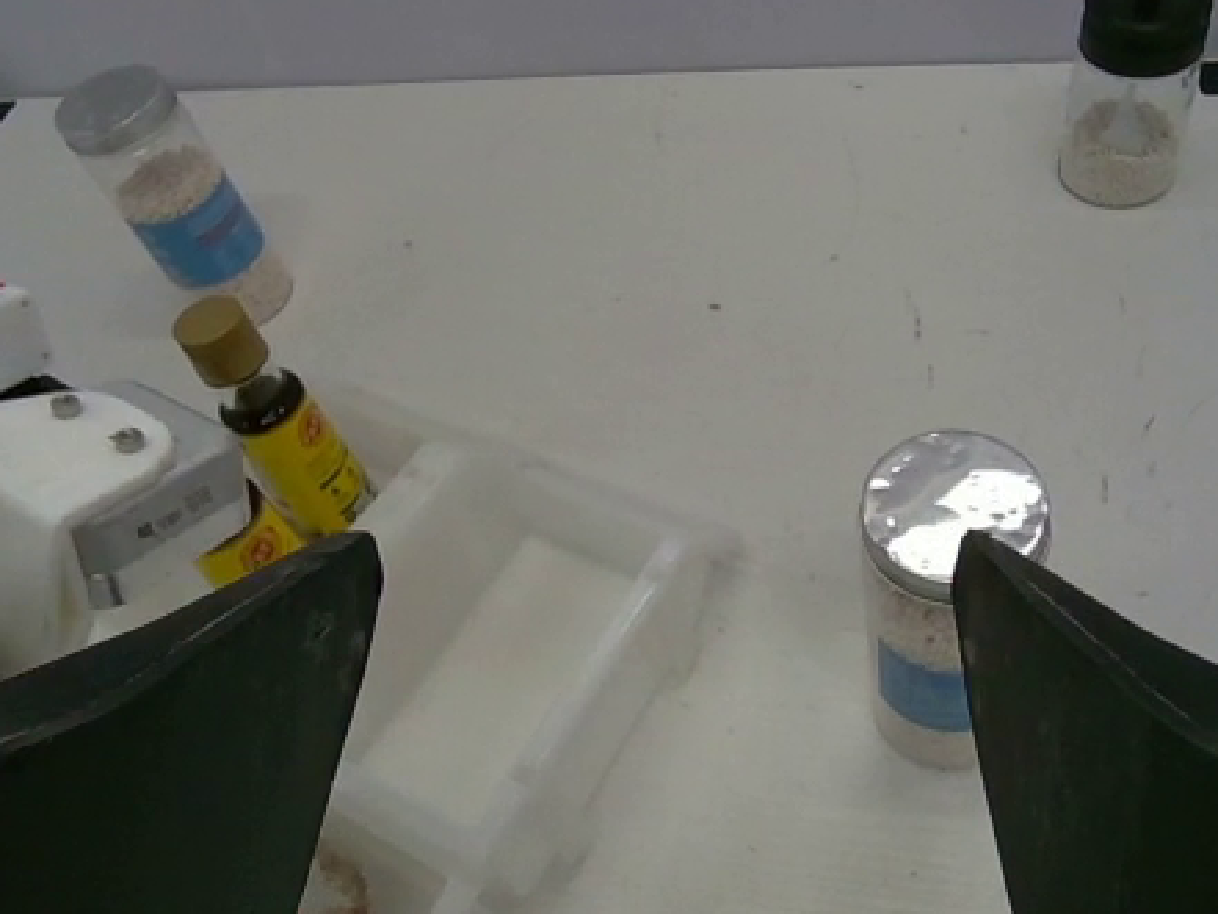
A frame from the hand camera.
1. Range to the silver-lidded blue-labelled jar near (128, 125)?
53.8 cm
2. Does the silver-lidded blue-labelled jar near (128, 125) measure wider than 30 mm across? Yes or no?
yes
